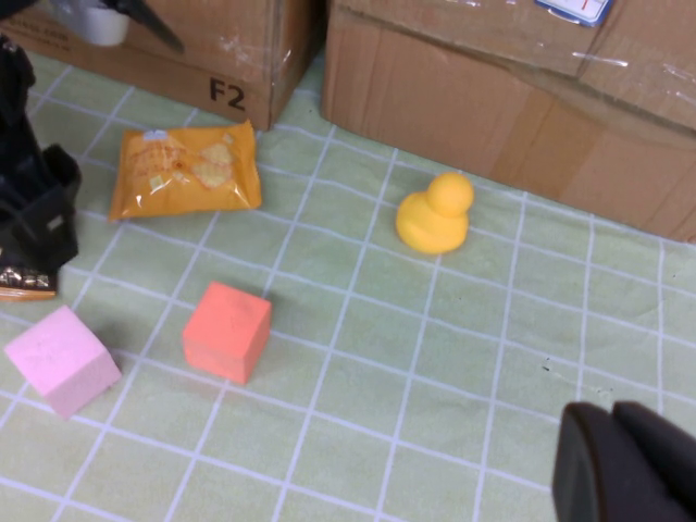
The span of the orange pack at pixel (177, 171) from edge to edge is 5.6 centimeters.
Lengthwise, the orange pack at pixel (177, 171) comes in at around 8.4 centimeters.
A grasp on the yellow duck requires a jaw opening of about 4.3 centimeters.
